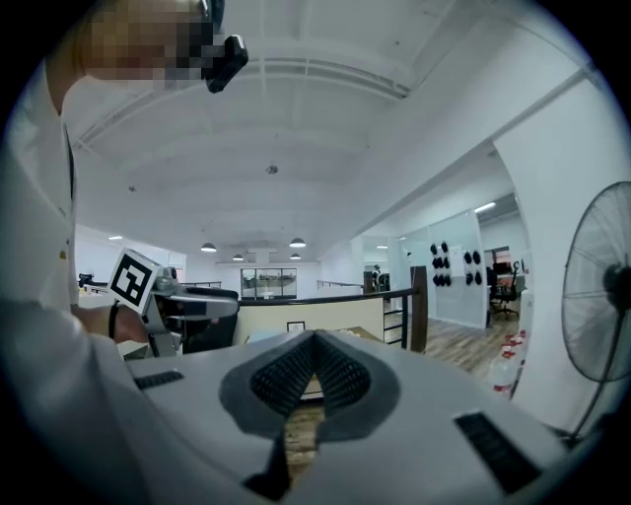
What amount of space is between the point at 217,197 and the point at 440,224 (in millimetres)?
5866

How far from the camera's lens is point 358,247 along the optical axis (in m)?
4.227

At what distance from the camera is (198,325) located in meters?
0.188

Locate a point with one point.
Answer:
(314,342)

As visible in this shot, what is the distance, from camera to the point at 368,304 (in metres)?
1.361

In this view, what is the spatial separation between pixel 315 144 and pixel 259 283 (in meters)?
5.550

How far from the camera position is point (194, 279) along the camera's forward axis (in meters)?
5.223

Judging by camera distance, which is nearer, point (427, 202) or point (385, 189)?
point (385, 189)

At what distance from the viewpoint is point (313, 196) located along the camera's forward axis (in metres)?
4.116

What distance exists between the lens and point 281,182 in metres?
3.454

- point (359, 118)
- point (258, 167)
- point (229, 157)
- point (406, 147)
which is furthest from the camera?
point (258, 167)

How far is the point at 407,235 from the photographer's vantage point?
4110 mm

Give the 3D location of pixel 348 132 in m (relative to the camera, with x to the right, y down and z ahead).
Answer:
(0.574, -2.192, 2.217)

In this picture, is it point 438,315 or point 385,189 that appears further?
point 438,315

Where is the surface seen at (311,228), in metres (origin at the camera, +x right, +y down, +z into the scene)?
(-0.231, -1.056, 6.033)

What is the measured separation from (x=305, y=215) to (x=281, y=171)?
2.098 m

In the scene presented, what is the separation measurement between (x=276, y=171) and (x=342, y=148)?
1.348 meters

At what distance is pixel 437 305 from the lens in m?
3.041
